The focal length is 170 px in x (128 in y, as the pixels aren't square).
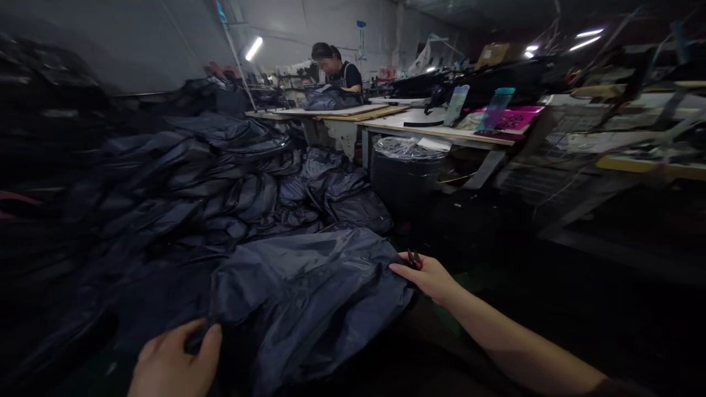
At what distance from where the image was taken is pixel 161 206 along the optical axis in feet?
3.160

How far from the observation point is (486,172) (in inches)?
32.26

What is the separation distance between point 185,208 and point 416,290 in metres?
1.276

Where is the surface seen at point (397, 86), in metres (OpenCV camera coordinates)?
(0.427, -1.642, 1.881)

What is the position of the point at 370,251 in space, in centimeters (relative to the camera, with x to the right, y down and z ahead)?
(2.6, 13.9, 36.0)

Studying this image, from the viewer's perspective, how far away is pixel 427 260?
11.91 inches

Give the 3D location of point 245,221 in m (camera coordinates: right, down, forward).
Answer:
(-0.669, 0.164, 1.032)

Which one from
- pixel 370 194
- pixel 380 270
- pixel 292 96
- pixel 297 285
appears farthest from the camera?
pixel 292 96

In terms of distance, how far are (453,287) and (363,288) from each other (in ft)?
0.468

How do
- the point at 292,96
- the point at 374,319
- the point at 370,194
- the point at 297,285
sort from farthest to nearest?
1. the point at 292,96
2. the point at 370,194
3. the point at 297,285
4. the point at 374,319

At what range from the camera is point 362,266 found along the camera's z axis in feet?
1.062

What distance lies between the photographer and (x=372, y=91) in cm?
553.0

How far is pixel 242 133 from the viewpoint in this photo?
1054 millimetres

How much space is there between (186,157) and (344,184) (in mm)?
843

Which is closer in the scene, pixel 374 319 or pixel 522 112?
pixel 374 319

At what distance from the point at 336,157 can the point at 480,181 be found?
98.3 cm

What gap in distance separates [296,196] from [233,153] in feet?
1.591

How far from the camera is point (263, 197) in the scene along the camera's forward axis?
42.07 inches

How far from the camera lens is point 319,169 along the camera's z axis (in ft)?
3.943

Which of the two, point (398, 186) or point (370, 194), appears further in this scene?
point (370, 194)

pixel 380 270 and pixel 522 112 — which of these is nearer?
pixel 380 270

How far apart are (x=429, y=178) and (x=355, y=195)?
472 millimetres

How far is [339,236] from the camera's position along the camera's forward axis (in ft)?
1.378
